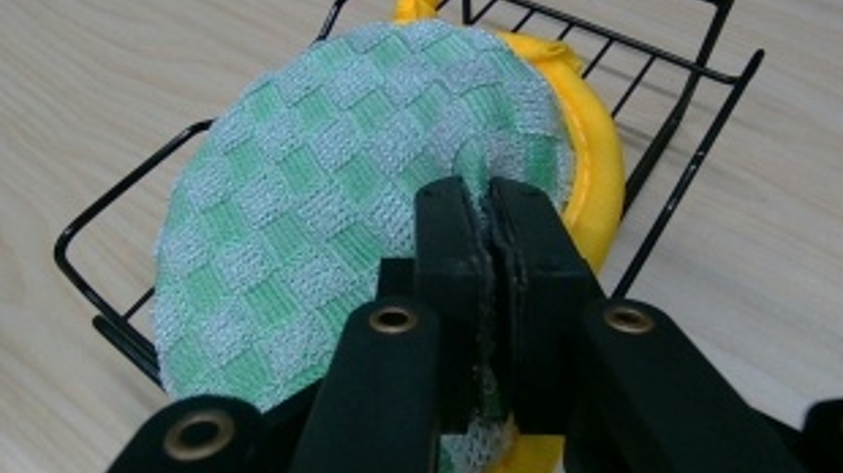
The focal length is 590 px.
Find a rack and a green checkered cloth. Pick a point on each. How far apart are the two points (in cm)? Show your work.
Rack: at (118, 324), depth ≈ 17.7 cm
Green checkered cloth: at (409, 104), depth ≈ 12.7 cm
Gap in the image plane ≈ 10.6 cm
Depth gap = 17.7 - 12.7 = 5.0 cm
Straight-line distance = sqrt(gap in the image plane^2 + depth gap^2) = sqrt(10.6^2 + 5.0^2) = 11.7 cm
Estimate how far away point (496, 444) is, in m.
0.093
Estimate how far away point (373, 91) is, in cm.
13.3
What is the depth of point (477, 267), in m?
0.080
